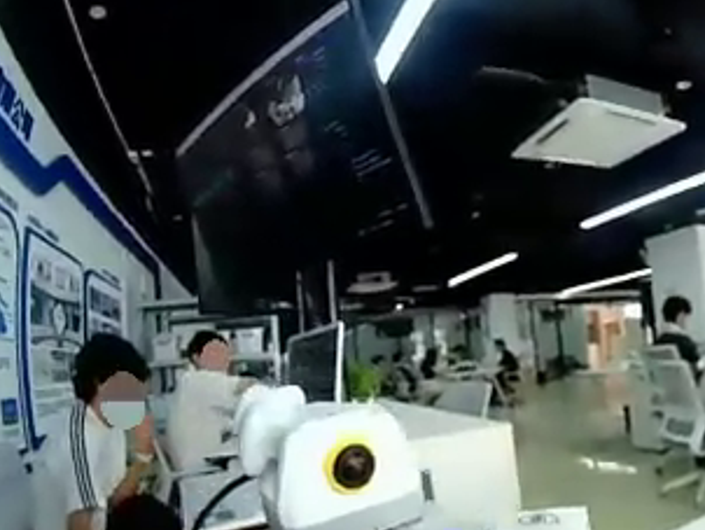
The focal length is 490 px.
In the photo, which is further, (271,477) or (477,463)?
(477,463)

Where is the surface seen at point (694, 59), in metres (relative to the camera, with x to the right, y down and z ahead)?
(2.039, -1.442, 2.436)

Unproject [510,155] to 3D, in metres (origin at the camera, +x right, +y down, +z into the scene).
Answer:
(1.295, -0.959, 4.002)

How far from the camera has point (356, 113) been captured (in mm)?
693

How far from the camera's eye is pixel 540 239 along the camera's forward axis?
17.600ft

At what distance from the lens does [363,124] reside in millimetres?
691

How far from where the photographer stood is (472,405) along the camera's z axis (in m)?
2.79

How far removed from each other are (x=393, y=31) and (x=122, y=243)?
319.1 centimetres

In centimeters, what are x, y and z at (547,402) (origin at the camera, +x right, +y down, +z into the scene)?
(204.9, 147.7, 482.1)

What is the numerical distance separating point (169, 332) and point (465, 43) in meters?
4.07

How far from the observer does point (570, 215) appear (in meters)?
5.00

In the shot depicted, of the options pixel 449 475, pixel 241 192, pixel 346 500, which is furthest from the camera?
pixel 449 475

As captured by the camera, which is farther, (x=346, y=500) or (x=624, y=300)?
(x=624, y=300)

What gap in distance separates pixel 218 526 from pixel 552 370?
16.787 ft

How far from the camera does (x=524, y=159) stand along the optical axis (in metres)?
4.01

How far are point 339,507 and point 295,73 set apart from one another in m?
0.69

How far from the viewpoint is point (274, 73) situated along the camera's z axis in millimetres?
781

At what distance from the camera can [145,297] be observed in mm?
4910

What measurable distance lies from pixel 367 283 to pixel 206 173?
478.6 centimetres

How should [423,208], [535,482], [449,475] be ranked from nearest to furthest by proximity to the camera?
[423,208] → [449,475] → [535,482]

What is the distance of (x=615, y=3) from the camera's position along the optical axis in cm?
217.8

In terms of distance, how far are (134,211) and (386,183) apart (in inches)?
170.27

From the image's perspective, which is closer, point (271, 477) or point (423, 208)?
point (271, 477)
